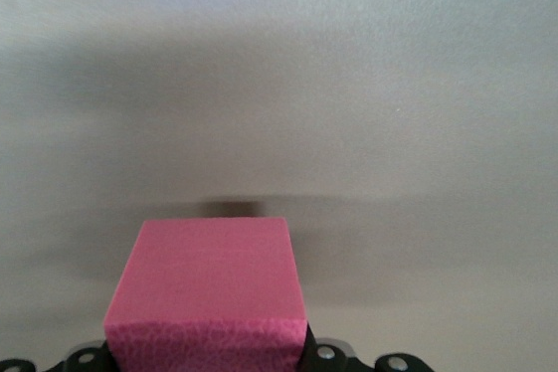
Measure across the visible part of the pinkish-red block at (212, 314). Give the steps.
Actual span ≈ 5.7 cm
Opposite edges: (106, 314), (304, 314)
Apparent span = 304 - 106 = 198 px
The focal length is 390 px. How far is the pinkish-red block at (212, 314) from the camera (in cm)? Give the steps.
Depth = focal length × actual span / apparent span = 390 × 5.7 / 198 = 11.2 cm
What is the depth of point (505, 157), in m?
0.170
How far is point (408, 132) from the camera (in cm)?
16.8
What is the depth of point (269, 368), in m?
0.111
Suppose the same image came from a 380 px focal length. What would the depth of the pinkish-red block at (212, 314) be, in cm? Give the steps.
Depth = focal length × actual span / apparent span = 380 × 5.7 / 198 = 10.9 cm
